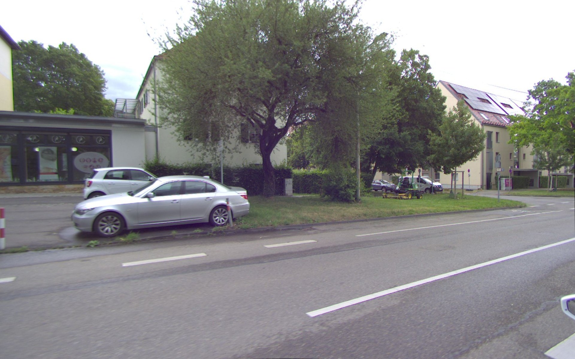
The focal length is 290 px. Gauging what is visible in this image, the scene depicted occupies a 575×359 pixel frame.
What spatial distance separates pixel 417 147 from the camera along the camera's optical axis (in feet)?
79.7

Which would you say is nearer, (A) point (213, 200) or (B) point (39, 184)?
(A) point (213, 200)

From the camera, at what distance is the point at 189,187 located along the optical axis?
995cm

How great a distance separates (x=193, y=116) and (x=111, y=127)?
8.40 metres

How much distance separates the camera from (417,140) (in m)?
24.5

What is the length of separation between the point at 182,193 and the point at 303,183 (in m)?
18.9

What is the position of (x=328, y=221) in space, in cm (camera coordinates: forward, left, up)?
(1037, -135, -133)

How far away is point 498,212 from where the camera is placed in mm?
13910

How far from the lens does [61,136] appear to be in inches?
733

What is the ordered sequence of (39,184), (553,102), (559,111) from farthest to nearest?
1. (559,111)
2. (553,102)
3. (39,184)

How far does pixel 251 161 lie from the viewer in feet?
66.9

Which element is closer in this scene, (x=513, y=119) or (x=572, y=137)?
(x=572, y=137)

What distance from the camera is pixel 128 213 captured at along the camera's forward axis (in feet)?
25.3

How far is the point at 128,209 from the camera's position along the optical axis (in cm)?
766

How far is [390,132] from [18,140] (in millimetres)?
23906

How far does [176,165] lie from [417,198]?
14.8m

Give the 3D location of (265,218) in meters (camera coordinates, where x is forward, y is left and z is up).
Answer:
(9.51, 0.78, -1.13)

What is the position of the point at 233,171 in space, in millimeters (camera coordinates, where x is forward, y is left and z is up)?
(19340, 3680, 622)

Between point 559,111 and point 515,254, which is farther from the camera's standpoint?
point 559,111

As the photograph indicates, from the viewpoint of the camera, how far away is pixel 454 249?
6.58 meters

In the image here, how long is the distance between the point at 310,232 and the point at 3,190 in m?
16.6

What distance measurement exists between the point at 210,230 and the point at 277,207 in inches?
151

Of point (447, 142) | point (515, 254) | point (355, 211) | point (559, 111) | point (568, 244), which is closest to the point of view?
point (515, 254)
